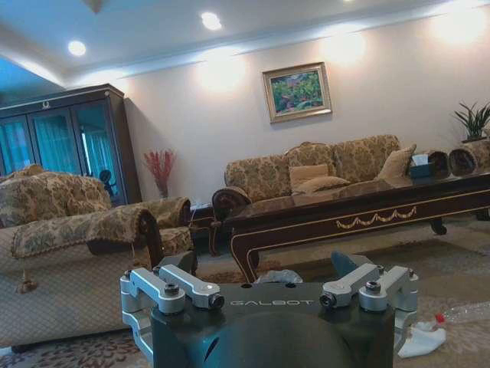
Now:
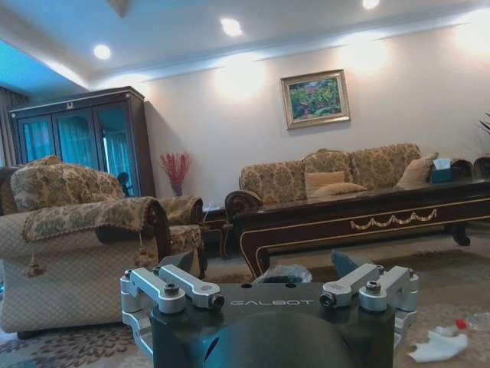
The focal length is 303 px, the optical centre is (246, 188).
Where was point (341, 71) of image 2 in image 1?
[322, 64]
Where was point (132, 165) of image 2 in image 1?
[115, 164]
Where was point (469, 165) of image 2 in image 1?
[445, 156]
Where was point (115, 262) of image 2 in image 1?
[108, 272]
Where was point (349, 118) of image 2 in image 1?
[331, 111]
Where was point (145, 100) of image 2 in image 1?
[125, 96]
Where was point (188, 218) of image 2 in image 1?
[177, 220]
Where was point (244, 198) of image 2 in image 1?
[231, 196]
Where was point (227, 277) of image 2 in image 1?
[218, 275]
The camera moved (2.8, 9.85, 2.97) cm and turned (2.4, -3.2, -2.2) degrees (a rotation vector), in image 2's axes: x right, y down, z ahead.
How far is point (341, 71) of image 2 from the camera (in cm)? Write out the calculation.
Match in image 1: (322, 64)
Lens distortion: small
Without the rotation = (322, 64) rotated by (-2.4, 3.2, 2.2) degrees = (343, 80)
Parallax in y = 80 - 71 = 9 px, too small to triangulate
Estimated depth ≈ 373.8 cm
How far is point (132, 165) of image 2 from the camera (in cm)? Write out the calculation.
Match in image 1: (115, 164)
Lens distortion: small
Without the rotation = (115, 164) rotated by (-2.4, 3.2, 2.2) degrees = (136, 173)
Parallax in y = 173 - 165 = 8 px, too small to triangulate
Estimated depth ≈ 355.9 cm
